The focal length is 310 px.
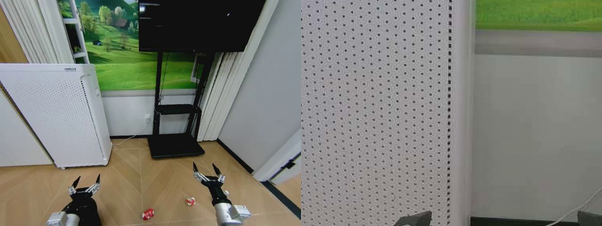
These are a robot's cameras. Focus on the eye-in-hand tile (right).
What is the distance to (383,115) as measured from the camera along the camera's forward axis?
660 millimetres

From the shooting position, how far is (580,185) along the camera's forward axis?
3.696 feet

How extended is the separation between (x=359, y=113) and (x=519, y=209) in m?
0.785

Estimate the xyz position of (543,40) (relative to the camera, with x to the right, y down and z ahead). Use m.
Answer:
(0.320, -0.251, 1.086)

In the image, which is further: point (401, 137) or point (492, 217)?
point (492, 217)

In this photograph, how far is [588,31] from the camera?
105.5 cm

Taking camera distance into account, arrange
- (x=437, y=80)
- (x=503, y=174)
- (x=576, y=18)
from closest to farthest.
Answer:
(x=437, y=80)
(x=576, y=18)
(x=503, y=174)

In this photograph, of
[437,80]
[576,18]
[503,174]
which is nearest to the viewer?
[437,80]

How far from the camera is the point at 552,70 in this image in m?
1.093

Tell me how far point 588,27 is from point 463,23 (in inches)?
24.51

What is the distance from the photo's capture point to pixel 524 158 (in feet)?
3.779

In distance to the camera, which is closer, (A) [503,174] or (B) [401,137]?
(B) [401,137]

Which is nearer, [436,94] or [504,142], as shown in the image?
[436,94]

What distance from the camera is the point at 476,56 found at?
1133 mm

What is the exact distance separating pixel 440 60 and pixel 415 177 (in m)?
0.248

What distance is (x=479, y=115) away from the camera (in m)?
1.156

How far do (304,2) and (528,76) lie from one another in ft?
2.368

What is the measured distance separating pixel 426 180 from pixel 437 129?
4.46 inches

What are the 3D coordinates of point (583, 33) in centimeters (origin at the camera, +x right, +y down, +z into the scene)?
(45.5, -27.6, 105.8)

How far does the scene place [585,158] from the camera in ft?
3.642

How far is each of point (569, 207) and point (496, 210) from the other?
29.0 centimetres

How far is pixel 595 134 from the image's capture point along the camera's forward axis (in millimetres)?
1093

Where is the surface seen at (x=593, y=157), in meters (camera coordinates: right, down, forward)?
(0.532, 0.164, 1.104)
